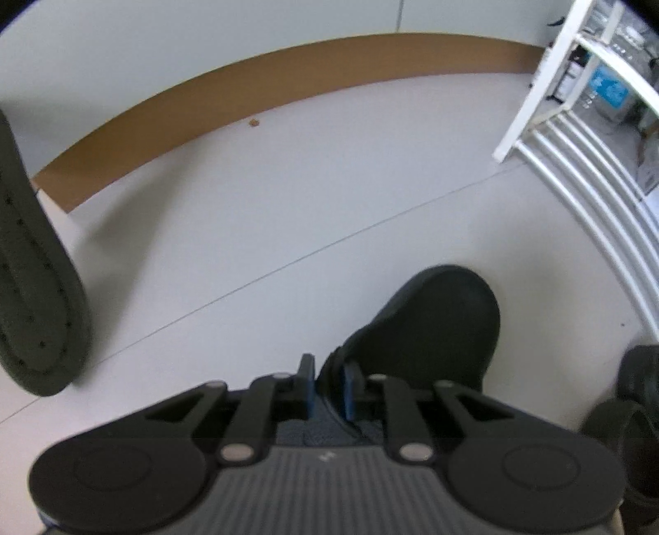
[request] Ranking pixel 407,91 and pixel 358,163 by distance from the camera, which comes out farther? Answer in JSON.
[reply] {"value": "pixel 407,91"}
[request] what depth is pixel 370,292 at
Use inches. Round it. Answer in JSON.
[reply] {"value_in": 10}
[request] i need the depth for pixel 238,312
Use inches. Round it. Answer in JSON.
[reply] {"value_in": 10}
